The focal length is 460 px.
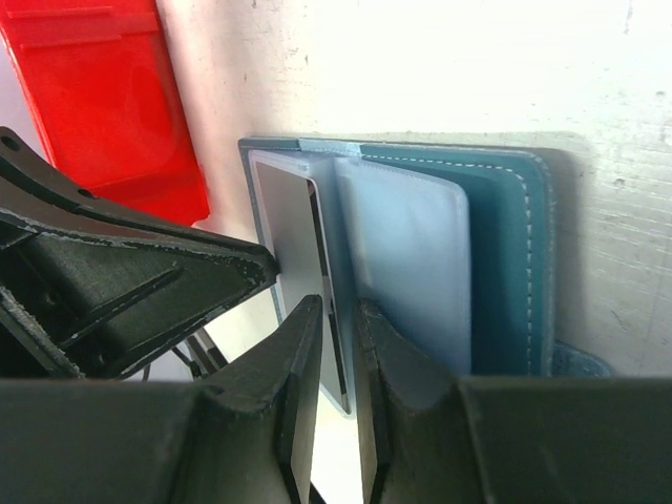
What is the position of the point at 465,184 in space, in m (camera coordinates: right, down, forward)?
(0.028, -0.015, 0.099)

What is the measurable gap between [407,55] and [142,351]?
0.475ft

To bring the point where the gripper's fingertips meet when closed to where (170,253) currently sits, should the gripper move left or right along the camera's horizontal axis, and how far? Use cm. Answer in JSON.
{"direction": "left", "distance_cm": 6.2}

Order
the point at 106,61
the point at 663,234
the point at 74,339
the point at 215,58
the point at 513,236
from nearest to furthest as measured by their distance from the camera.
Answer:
the point at 663,234 → the point at 513,236 → the point at 74,339 → the point at 215,58 → the point at 106,61

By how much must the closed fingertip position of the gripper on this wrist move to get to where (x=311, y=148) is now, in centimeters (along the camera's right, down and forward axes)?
(-0.8, -5.3, 0.7)

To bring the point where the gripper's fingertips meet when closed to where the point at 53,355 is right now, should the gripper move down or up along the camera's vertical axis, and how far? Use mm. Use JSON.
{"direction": "down", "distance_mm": 19}

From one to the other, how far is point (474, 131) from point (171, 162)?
234 mm

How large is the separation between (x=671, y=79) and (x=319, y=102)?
0.335ft

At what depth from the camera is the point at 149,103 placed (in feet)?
0.893

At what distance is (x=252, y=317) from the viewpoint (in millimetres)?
312

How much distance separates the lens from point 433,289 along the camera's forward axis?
11.1 centimetres

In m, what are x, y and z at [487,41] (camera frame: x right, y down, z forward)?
(0.030, -0.041, 0.088)

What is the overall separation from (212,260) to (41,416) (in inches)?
5.83

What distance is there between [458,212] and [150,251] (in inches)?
4.77

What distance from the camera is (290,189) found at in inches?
6.02

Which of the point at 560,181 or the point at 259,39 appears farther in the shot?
the point at 259,39

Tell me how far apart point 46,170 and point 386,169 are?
0.144 meters

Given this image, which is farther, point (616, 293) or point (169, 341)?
point (169, 341)

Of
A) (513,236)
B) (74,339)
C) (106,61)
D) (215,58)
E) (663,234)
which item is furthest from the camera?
(106,61)

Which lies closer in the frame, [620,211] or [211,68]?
[620,211]

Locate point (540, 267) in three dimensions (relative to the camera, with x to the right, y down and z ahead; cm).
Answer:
(4.0, 0.3, 8.8)

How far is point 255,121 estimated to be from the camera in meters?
0.197

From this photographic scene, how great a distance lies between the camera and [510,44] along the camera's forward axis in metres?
0.083

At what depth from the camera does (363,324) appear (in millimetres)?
117

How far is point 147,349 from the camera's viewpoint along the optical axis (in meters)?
0.179

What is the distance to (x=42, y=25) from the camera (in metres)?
0.230

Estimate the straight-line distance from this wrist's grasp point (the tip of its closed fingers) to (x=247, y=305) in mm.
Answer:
175
